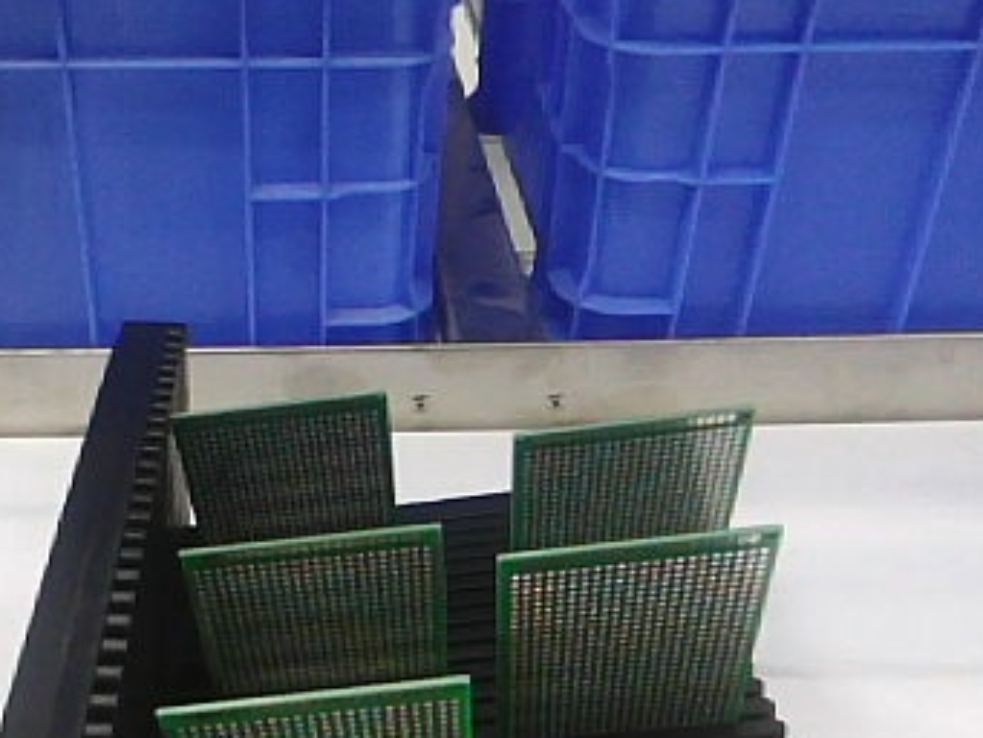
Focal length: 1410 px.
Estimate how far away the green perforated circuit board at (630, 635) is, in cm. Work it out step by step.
Physical span: about 6.1 cm
Opposite edges: (499, 649), (760, 623)
Span in pixels = sqrt((760 - 499)^2 + (649 - 623)^2) = 262 px
Depth = focal length * physical span / span in pixels = 1410 * 6.1 / 262 = 32.8 cm
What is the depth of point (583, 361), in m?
0.579
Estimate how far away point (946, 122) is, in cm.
53.4
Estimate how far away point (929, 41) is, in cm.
51.3
